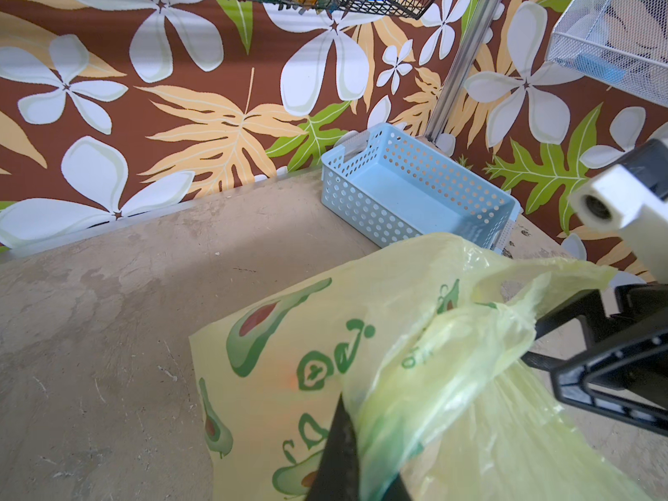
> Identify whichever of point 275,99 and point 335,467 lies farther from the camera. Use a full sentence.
Comparing point 335,467 and point 275,99, the more distant object is point 275,99.
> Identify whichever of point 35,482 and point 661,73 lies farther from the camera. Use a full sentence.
Comparing point 661,73 and point 35,482, the more distant object is point 661,73.
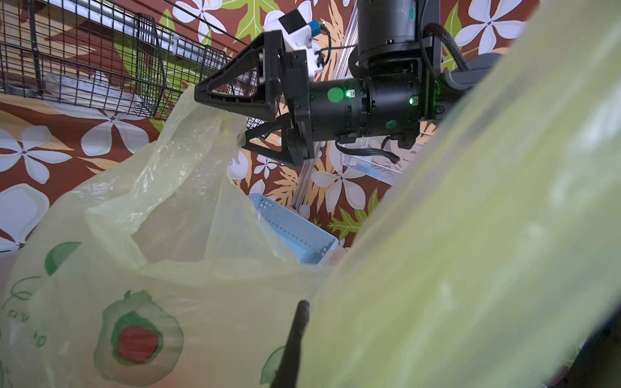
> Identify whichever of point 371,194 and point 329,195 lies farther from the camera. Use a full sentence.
Comparing point 329,195 and point 371,194, the more distant object is point 329,195.
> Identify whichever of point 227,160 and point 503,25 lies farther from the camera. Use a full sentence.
Comparing point 503,25 and point 227,160, the more distant object is point 503,25.
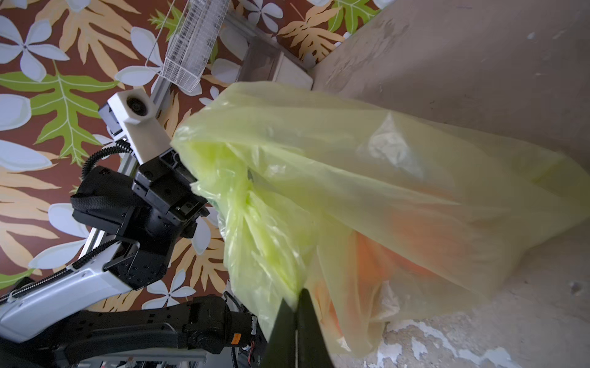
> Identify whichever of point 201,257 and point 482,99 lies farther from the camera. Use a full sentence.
Comparing point 482,99 and point 201,257, the more distant object is point 201,257.
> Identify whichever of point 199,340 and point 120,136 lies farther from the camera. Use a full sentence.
Comparing point 120,136 and point 199,340, the more distant object is point 199,340.
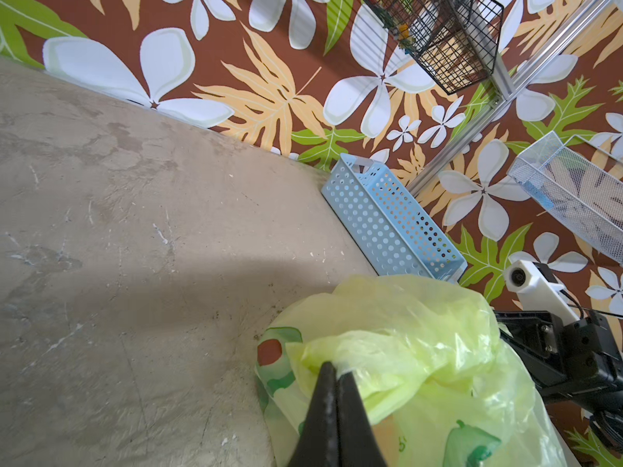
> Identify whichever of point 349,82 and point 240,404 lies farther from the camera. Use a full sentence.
Comparing point 240,404 and point 349,82, the more distant object is point 349,82.
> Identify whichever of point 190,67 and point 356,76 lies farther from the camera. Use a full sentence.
Comparing point 356,76 and point 190,67, the more distant object is point 356,76.
